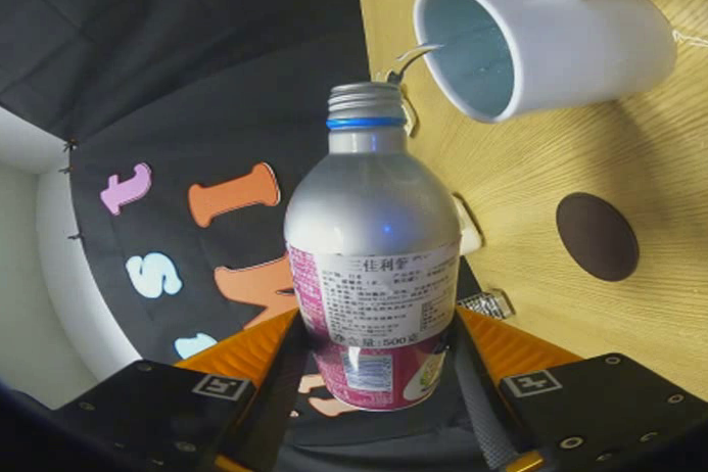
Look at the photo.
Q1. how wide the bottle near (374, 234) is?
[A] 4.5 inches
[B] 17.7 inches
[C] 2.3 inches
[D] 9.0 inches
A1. [C]

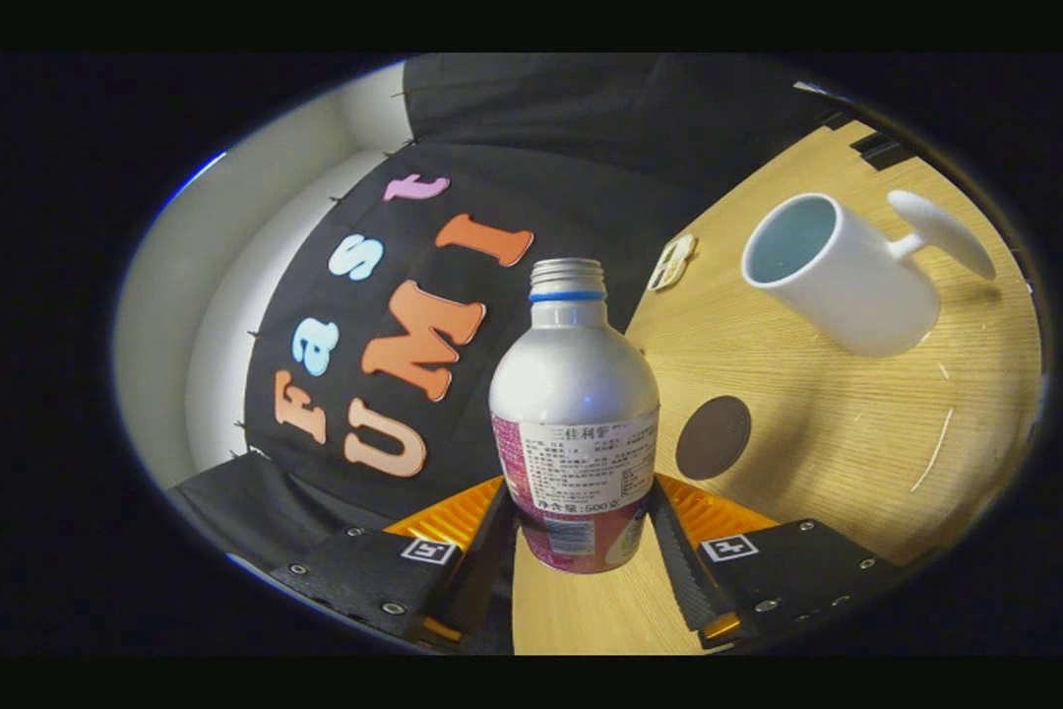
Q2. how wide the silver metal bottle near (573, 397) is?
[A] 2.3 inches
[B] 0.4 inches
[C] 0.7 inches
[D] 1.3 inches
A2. [A]

